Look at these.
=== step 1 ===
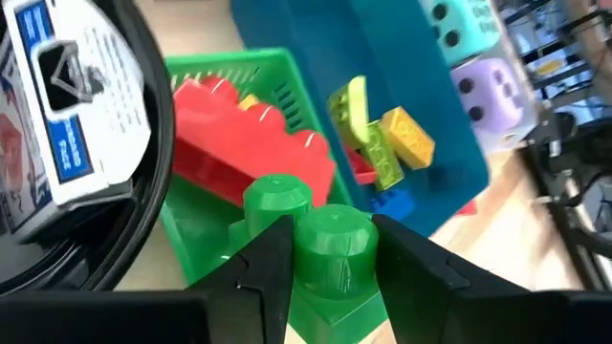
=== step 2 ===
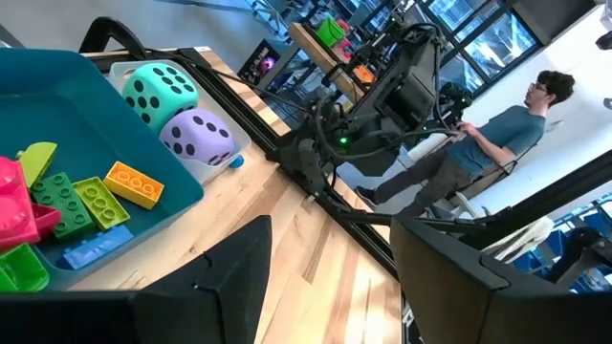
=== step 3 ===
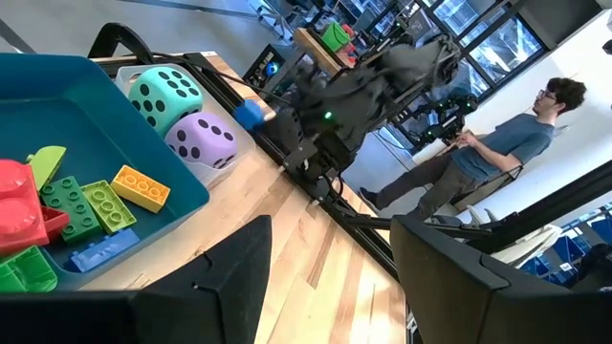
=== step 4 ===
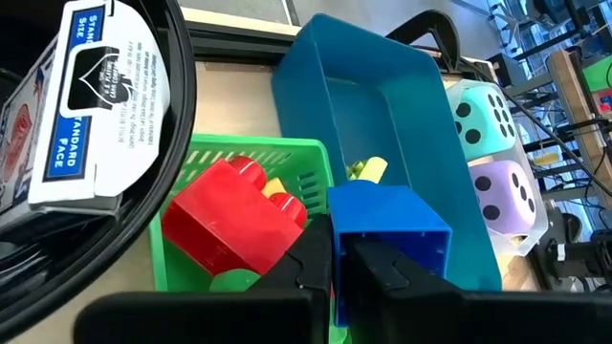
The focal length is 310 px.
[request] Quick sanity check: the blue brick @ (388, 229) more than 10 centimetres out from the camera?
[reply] No
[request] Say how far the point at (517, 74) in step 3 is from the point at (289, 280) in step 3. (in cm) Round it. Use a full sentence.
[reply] The Euclidean distance from the point at (517, 74) in step 3 to the point at (289, 280) in step 3 measures 473 centimetres.
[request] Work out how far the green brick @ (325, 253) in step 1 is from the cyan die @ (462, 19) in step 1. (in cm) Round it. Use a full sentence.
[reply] The segment joining the green brick @ (325, 253) in step 1 and the cyan die @ (462, 19) in step 1 has a length of 35 centimetres.
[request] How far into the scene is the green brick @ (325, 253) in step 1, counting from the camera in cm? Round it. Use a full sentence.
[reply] The z-distance from the camera to the green brick @ (325, 253) in step 1 is 9 centimetres.
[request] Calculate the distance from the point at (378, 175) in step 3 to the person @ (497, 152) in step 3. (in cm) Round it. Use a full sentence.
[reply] The straight-line distance between the point at (378, 175) in step 3 and the person @ (497, 152) in step 3 is 153 centimetres.
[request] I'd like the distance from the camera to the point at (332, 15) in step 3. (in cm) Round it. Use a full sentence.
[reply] The camera sees the point at (332, 15) in step 3 at a depth of 412 centimetres.
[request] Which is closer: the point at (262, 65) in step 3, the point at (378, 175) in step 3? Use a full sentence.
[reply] For the point at (262, 65) in step 3 versus the point at (378, 175) in step 3, closer to the camera is the point at (262, 65) in step 3.
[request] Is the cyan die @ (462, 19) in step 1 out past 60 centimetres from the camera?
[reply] No
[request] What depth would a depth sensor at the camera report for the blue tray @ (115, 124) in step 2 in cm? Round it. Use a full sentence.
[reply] From the lens, the blue tray @ (115, 124) in step 2 is about 41 centimetres away.
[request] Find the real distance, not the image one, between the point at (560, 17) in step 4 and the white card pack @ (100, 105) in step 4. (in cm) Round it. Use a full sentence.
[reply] The Euclidean distance from the point at (560, 17) in step 4 to the white card pack @ (100, 105) in step 4 measures 459 centimetres.
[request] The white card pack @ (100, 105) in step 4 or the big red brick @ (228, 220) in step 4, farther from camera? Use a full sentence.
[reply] Between the white card pack @ (100, 105) in step 4 and the big red brick @ (228, 220) in step 4, the one lying at greater depth is the big red brick.
